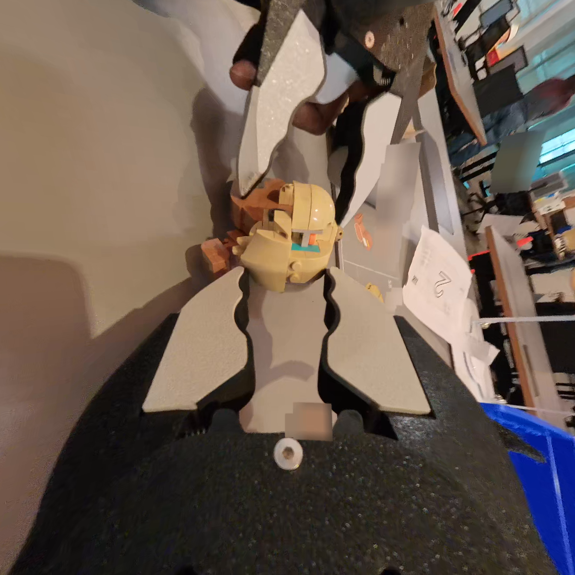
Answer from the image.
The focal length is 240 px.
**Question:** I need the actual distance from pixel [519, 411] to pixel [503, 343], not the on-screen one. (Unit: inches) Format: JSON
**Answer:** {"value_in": 69.0}

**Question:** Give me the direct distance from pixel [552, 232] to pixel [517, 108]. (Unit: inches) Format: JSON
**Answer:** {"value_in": 84.5}

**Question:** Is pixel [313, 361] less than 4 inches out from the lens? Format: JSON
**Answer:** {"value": false}

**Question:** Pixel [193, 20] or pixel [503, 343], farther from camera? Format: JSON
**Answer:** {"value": "pixel [503, 343]"}

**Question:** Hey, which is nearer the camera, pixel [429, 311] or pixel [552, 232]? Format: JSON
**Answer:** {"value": "pixel [429, 311]"}

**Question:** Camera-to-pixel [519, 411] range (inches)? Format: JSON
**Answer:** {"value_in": 7.5}

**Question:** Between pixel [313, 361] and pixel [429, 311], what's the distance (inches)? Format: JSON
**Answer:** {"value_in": 9.5}

